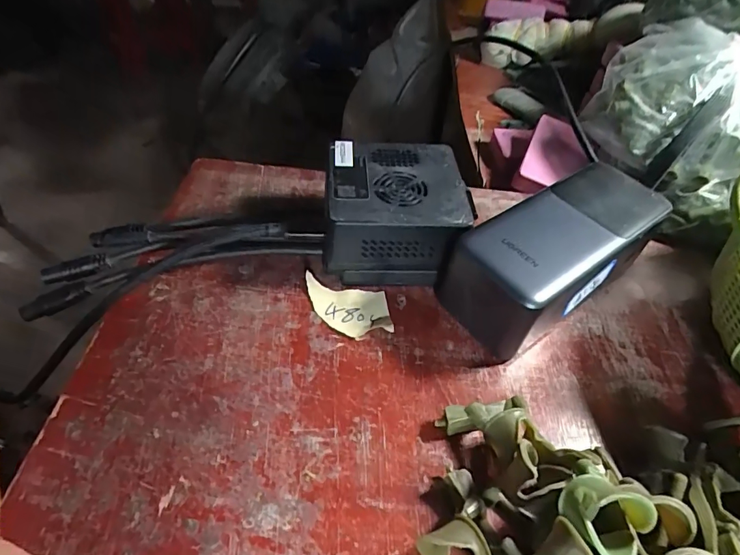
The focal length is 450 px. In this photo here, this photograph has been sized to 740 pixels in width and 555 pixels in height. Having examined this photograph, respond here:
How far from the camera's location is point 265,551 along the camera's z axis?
0.565 feet

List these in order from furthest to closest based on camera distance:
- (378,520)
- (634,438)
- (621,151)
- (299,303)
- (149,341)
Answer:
(621,151)
(299,303)
(149,341)
(634,438)
(378,520)

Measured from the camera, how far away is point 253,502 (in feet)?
0.601

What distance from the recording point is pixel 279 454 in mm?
196

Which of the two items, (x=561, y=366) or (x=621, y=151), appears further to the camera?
(x=621, y=151)

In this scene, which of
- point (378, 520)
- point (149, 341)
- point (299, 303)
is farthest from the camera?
point (299, 303)

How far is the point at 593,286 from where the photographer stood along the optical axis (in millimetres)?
244

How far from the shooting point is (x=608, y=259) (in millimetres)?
230

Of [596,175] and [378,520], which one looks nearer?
[378,520]

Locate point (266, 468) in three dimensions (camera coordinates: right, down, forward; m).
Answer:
(-0.044, 0.081, 0.192)

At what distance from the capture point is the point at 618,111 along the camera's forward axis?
30.9 centimetres

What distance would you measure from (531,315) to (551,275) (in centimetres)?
2.2

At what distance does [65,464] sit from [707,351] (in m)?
0.321

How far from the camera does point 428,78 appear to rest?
86.4 centimetres

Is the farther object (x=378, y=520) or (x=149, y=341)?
(x=149, y=341)

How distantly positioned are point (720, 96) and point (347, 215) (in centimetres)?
24.3

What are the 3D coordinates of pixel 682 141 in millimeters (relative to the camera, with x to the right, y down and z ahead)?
(194, -85, 282)

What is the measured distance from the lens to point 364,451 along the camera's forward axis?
200 millimetres

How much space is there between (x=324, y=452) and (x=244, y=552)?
0.047 meters

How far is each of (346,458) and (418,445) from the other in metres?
0.033

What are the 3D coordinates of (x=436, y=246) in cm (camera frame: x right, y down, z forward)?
(3.6, -1.7, 24.2)

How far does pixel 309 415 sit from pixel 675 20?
38.9cm

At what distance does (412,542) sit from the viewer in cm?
17.8
